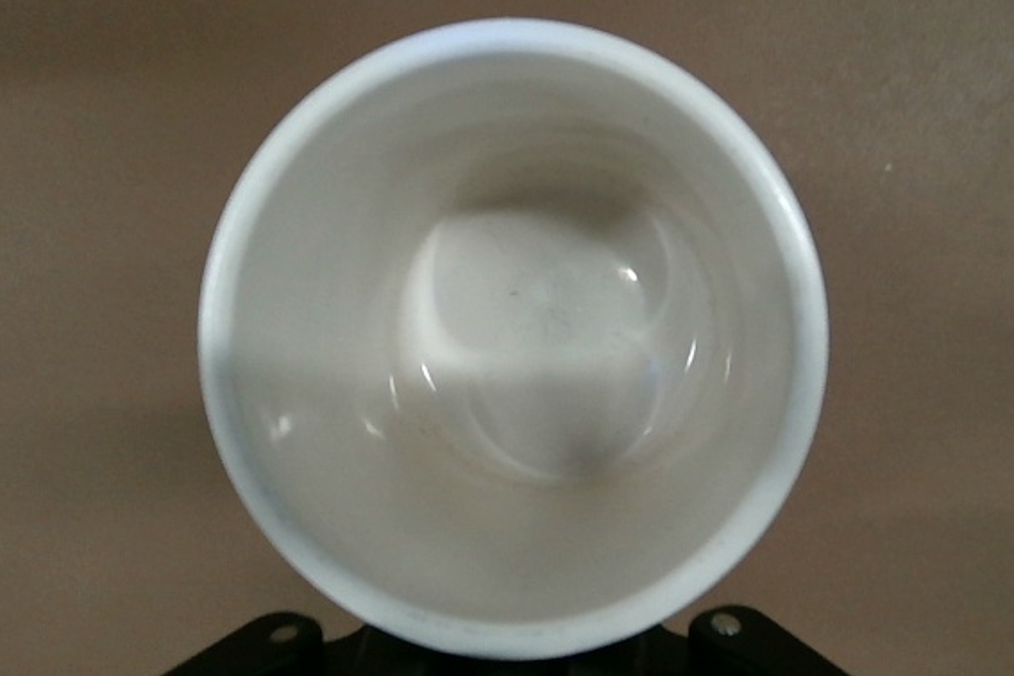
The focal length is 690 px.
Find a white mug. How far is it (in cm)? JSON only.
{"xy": [514, 322], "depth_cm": 17.4}
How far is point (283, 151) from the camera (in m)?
0.10
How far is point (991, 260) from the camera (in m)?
0.18
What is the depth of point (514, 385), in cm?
17.7
